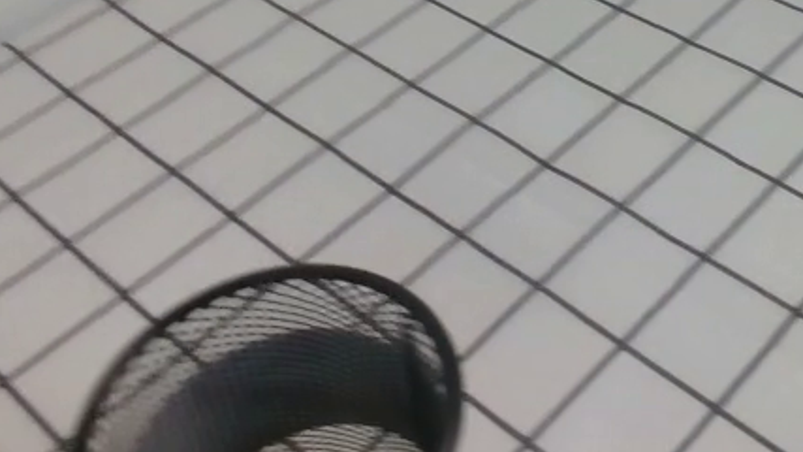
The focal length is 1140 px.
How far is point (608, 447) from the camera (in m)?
0.36
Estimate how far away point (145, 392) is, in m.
0.28
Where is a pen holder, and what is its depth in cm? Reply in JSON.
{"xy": [271, 281], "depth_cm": 28.4}
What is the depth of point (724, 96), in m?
0.47
